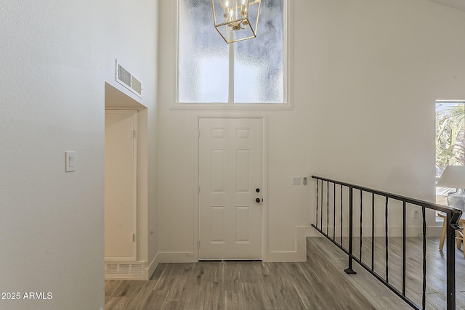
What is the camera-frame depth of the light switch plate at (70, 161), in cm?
138.5
